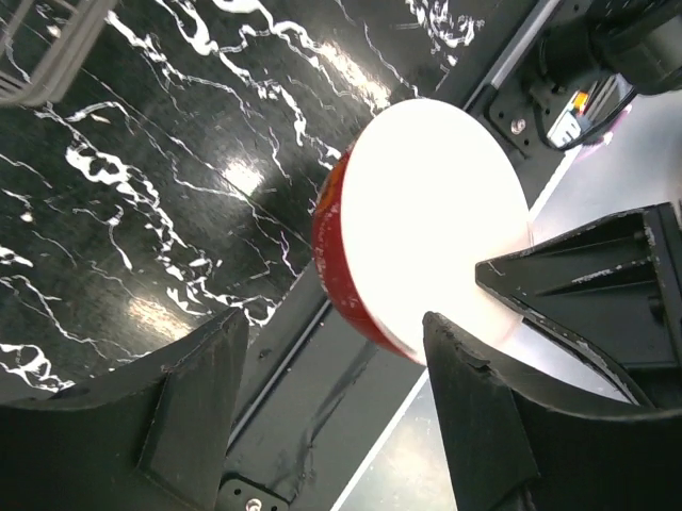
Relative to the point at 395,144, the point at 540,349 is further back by 28.3 centimetres.
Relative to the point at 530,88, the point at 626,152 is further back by 6.7 centimetres.
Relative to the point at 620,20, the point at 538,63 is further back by 9.5 centimetres.
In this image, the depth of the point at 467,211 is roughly 21.5 centimetres.
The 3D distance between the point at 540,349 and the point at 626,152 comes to 25.0 centimetres.
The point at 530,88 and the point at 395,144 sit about 30.6 centimetres from each other.
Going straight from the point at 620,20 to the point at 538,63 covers 9.7 centimetres.
